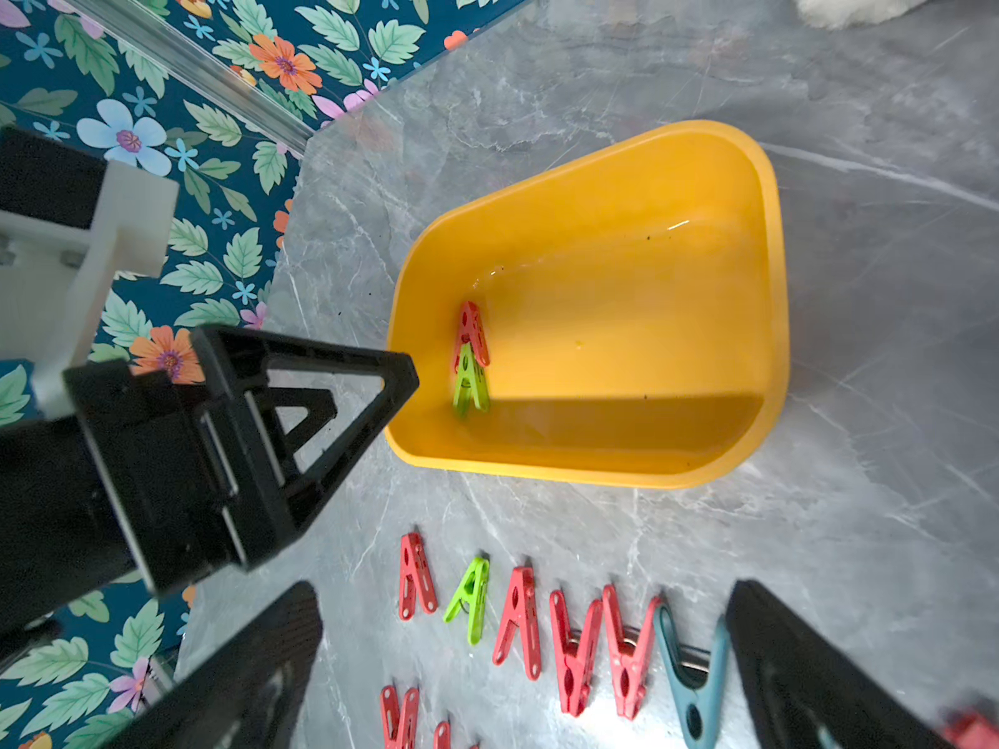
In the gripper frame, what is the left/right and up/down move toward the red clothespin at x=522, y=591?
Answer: 0.005 metres to the right, 0.144 metres down
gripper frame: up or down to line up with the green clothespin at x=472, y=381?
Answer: down
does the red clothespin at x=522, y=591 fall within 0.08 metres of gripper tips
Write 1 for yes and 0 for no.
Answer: 0
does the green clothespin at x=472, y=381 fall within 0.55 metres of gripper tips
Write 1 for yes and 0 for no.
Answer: 1
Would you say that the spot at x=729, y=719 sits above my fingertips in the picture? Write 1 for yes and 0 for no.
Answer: 0
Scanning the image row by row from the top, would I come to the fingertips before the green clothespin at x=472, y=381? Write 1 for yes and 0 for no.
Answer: 0
